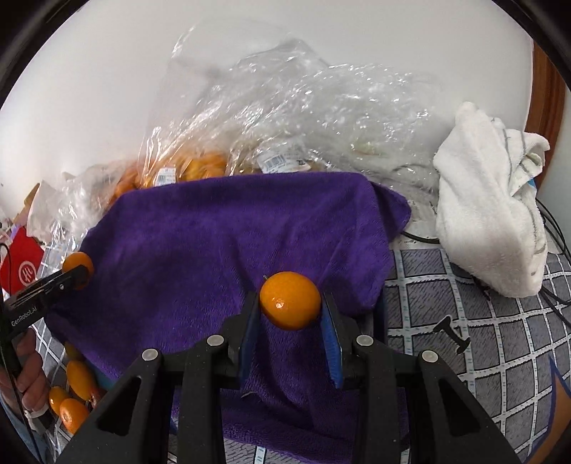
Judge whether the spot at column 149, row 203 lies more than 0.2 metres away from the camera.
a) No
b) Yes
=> b)
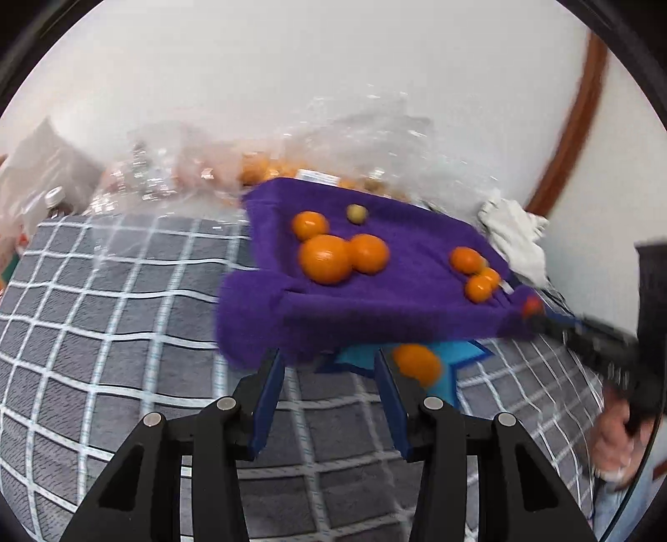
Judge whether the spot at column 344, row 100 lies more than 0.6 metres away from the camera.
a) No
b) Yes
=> a)
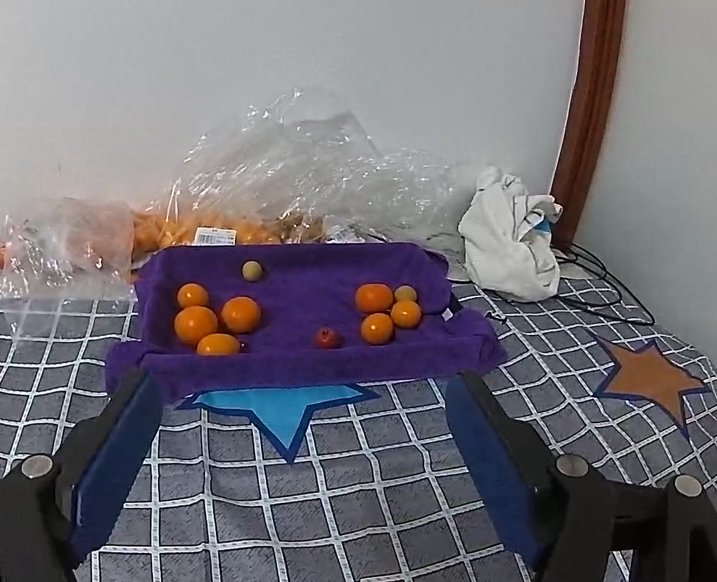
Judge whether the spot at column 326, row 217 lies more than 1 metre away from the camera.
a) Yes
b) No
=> b)
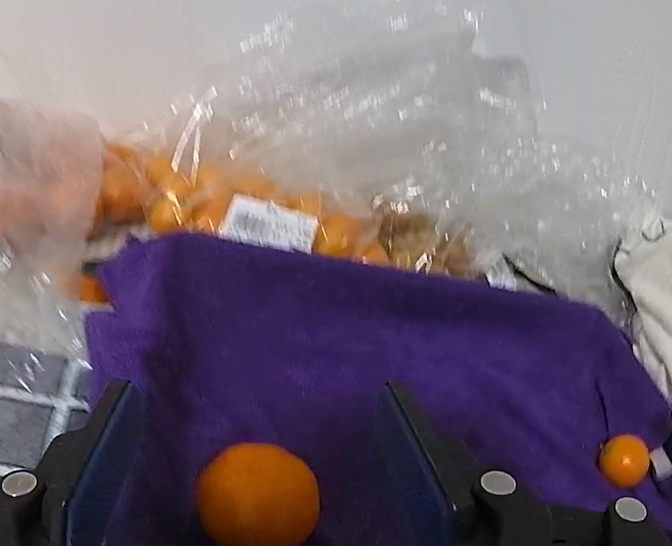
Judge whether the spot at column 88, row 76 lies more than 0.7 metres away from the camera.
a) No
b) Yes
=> a)
